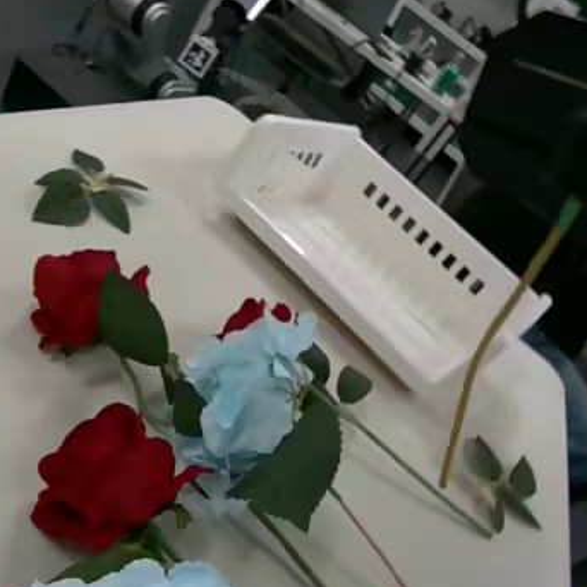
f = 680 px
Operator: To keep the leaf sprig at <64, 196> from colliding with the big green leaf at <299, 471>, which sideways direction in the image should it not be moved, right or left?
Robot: right
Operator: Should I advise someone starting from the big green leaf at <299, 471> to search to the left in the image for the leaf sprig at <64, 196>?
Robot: yes
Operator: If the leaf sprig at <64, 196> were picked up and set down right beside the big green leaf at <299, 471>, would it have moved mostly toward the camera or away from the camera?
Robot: toward the camera
